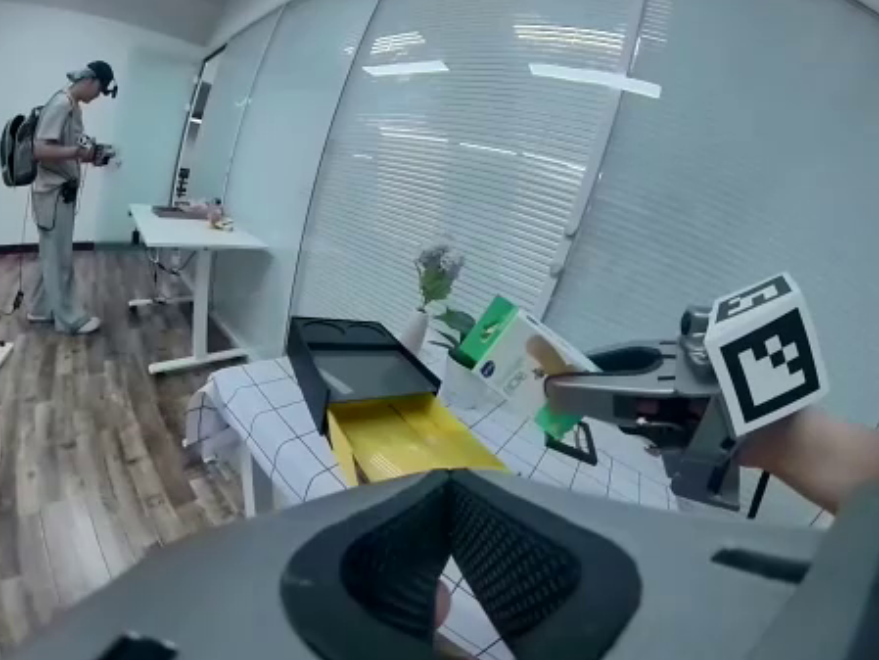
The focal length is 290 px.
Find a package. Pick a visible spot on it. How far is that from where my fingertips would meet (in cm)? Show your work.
Where the fingertips would meet: at (464, 463), depth ≈ 11.0 cm
Package: at (511, 351), depth ≈ 24.8 cm
Ahead = object depth - fingertip depth = 24.8 - 11.0 = 13.8 cm
Right of the fingertips ≈ 5.0 cm
Down from the fingertips ≈ -3.3 cm
Distance = sqrt(ahead^2 + right^2 + down^2) = sqrt(13.8^2 + 5.0^2 + (-3.3)^2) = 15.0 cm
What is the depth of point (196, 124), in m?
2.112
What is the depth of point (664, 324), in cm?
64.2
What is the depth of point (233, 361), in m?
1.616
